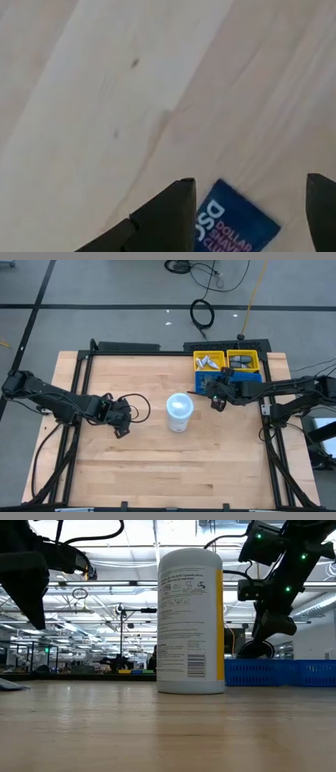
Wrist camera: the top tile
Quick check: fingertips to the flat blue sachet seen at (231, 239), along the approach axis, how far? To be level with the flat blue sachet seen at (231, 239), the gripper must still advance 6.8 cm.
